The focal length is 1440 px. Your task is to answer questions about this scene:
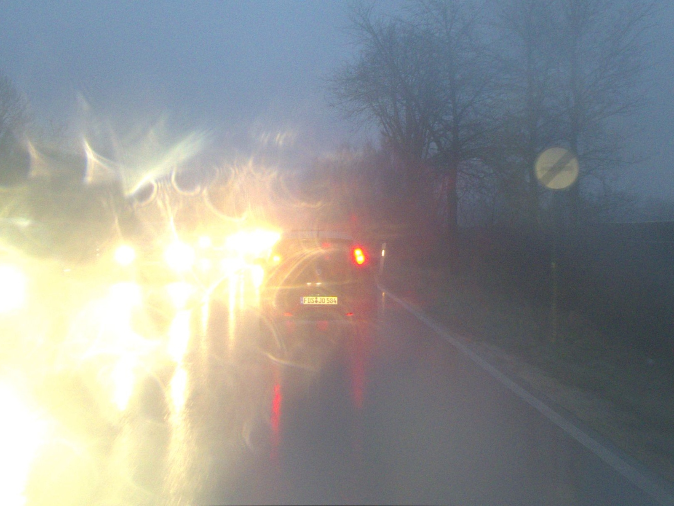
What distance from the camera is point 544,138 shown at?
1910 cm

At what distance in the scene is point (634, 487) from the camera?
351 inches

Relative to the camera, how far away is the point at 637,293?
24.2m

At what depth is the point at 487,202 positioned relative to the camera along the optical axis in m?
19.3

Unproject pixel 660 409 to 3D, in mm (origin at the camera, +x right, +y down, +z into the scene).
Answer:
(2726, 1307, 12209)

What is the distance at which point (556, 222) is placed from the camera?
62.6 feet

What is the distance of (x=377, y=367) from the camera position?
62.9ft

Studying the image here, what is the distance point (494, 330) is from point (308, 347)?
3.06m

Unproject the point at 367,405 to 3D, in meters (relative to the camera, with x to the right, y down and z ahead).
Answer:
(0.41, 2.03, 19.35)

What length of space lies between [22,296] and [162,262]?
24304 millimetres

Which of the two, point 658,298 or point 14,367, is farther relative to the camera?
point 658,298

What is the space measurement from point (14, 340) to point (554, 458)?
7320 millimetres

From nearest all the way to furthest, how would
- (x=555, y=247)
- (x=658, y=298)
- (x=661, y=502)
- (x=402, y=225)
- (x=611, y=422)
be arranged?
(x=661, y=502), (x=611, y=422), (x=555, y=247), (x=658, y=298), (x=402, y=225)

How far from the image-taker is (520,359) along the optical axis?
17.0m

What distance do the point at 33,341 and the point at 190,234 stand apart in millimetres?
24758

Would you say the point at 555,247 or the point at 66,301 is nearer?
the point at 66,301

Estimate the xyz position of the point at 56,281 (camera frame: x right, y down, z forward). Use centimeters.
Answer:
(-330, 33, 1695)

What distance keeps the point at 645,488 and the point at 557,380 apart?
232 inches

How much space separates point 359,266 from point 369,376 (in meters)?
1.46

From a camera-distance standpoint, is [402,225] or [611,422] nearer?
[611,422]

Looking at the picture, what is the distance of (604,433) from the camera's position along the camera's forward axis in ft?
36.3

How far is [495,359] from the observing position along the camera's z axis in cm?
1898

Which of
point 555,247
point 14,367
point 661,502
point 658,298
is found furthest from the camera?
point 658,298
